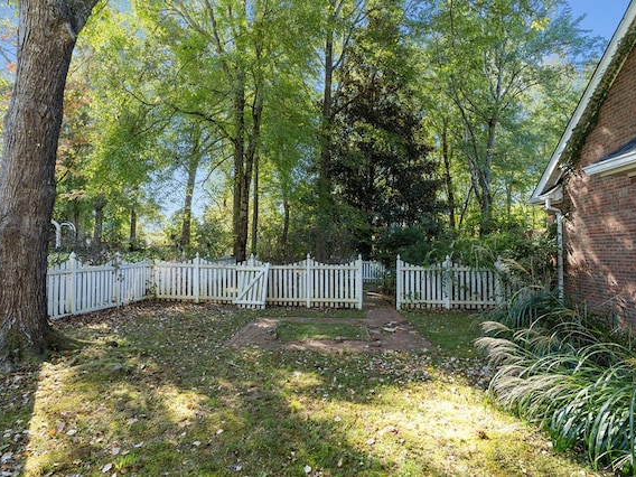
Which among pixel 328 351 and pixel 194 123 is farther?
pixel 194 123

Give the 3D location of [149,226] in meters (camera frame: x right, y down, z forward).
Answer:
(-11.99, -0.84, 27.12)

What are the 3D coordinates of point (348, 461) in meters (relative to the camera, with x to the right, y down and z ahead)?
(0.24, 1.75, 2.94)

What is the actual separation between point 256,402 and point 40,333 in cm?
338

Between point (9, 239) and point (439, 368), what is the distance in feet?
19.7

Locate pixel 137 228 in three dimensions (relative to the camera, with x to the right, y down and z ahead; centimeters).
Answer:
(-1489, -78, 3139)

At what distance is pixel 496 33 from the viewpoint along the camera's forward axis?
9.61 meters

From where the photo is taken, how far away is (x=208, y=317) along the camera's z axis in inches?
337

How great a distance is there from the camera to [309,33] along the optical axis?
11.9m

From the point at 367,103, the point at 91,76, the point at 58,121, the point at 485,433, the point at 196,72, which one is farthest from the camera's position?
the point at 367,103

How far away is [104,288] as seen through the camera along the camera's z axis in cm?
889

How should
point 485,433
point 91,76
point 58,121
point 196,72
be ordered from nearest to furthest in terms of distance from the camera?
point 485,433 → point 58,121 → point 196,72 → point 91,76

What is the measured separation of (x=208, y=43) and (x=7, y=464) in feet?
37.3

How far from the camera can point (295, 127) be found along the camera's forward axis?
12180 mm

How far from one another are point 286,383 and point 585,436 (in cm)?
298

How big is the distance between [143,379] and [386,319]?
18.4ft

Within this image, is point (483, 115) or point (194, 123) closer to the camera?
point (194, 123)

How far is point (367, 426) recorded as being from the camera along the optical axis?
137 inches

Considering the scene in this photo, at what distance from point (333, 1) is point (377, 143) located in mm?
6163

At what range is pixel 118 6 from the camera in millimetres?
11726

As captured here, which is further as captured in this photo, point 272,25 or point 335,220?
point 335,220

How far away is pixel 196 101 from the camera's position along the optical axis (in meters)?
11.1

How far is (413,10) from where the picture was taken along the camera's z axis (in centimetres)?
1431
